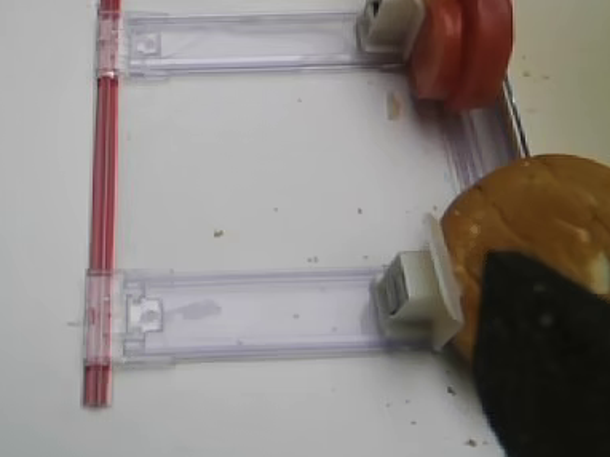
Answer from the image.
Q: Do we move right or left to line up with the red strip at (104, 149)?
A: That's left.
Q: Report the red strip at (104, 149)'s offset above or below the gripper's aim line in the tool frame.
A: Go 5.7 cm down.
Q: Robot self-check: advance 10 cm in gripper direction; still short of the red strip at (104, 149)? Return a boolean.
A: true
